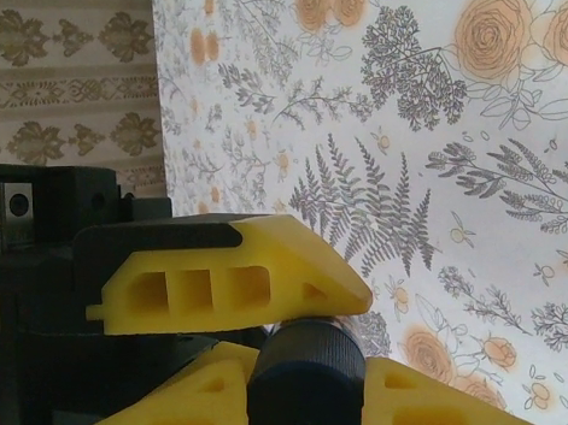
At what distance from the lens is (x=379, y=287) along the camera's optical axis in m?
0.33

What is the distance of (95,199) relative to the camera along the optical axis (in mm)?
145

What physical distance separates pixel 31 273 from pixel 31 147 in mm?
628

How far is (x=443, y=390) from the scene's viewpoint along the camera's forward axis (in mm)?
77

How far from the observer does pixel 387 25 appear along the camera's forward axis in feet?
0.88

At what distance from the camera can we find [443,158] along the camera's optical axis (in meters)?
0.25

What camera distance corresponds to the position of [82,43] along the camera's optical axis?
644 millimetres

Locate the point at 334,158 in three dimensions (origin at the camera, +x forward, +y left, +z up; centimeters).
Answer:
(33.9, -3.7, 3.9)

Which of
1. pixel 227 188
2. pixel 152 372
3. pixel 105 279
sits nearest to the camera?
pixel 105 279

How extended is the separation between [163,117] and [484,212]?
510 mm

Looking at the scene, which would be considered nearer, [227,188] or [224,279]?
[224,279]

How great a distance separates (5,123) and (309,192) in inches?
18.82

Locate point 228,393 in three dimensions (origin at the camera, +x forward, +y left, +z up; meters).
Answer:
(0.078, 0.009, -0.030)

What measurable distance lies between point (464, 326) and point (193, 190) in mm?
419

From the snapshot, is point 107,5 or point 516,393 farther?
point 107,5

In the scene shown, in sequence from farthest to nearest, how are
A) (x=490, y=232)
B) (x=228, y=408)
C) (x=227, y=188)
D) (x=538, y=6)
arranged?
(x=227, y=188)
(x=490, y=232)
(x=538, y=6)
(x=228, y=408)

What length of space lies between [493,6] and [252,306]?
0.605 feet

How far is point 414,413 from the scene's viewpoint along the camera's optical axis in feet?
0.23

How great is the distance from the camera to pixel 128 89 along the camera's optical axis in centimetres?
69.9

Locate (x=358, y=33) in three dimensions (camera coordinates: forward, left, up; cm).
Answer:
(29.0, -4.7, 11.2)

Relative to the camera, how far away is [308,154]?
0.37 metres

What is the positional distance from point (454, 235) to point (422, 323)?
6.8 cm

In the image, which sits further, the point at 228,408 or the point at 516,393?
the point at 516,393
